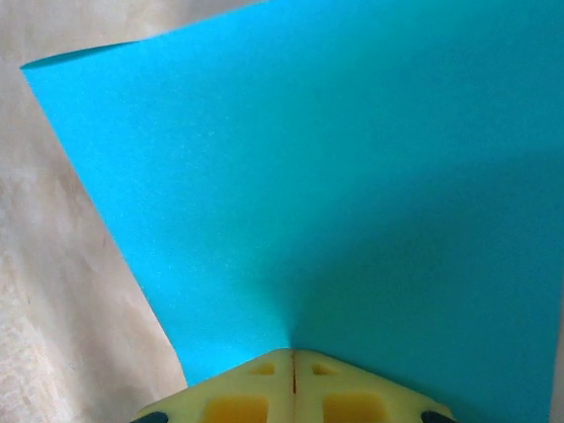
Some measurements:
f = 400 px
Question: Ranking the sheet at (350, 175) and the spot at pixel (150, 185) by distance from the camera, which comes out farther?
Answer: The spot at pixel (150, 185) is further.

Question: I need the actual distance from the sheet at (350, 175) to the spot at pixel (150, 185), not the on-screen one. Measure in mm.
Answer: About 59 mm apart.

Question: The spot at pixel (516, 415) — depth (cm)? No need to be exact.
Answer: Approximately 6 cm.

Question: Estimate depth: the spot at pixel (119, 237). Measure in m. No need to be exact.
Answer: Somewhere near 0.12 m.

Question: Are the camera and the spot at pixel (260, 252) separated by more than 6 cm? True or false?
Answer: true

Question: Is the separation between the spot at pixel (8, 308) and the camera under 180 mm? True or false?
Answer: false

